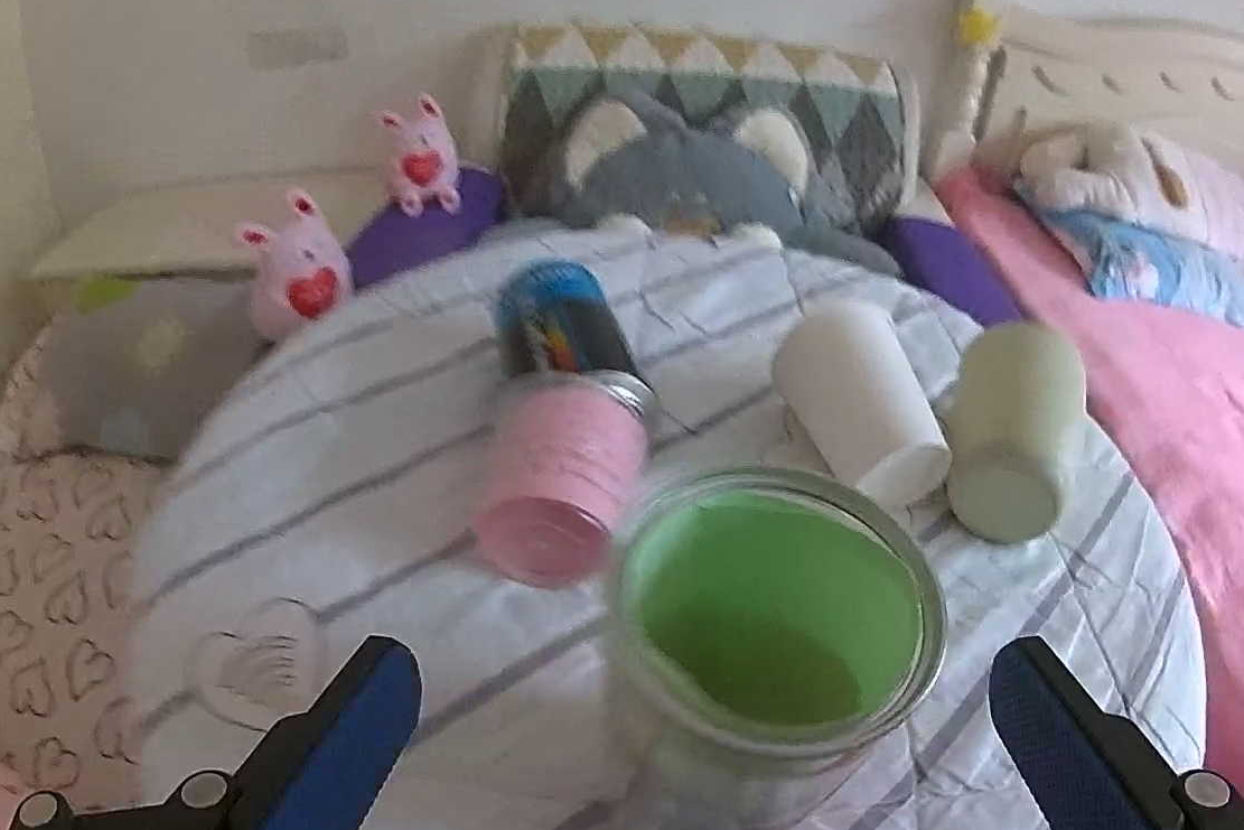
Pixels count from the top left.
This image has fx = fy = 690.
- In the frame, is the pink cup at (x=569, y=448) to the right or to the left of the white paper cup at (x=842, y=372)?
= left
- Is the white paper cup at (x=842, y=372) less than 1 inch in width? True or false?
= False.
